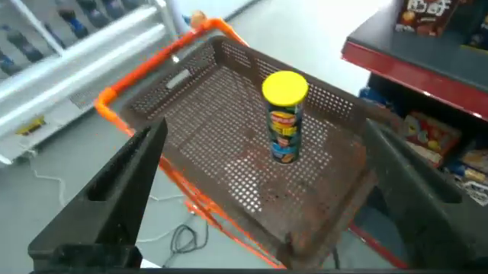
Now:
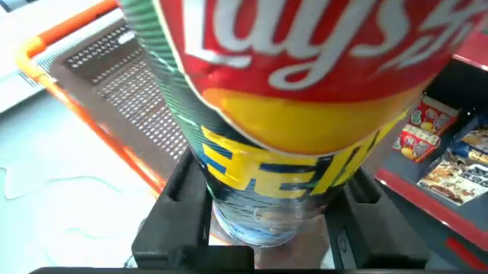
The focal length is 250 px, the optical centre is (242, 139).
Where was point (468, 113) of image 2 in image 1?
[468, 134]
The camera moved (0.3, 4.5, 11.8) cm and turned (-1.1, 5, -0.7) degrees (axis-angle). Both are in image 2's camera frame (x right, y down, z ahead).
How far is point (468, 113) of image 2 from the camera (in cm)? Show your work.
In image 1: (468, 134)
Lens distortion: too large to triangulate
Estimated depth ~ 60.8 cm
